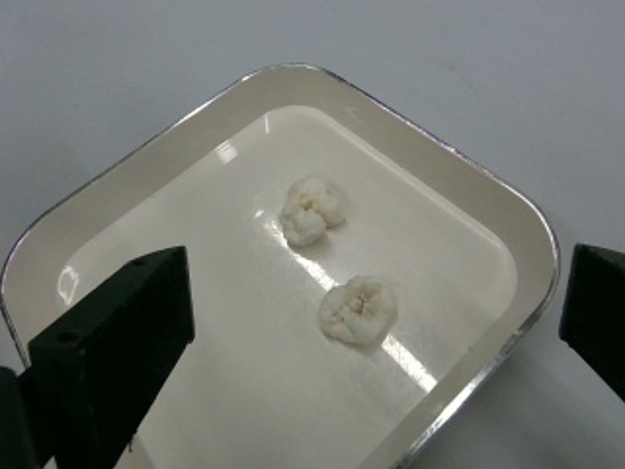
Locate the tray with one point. (528,235)
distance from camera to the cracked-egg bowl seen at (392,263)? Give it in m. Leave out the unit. Cracked-egg bowl not visible.
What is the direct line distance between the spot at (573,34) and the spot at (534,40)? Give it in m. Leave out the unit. 0.018
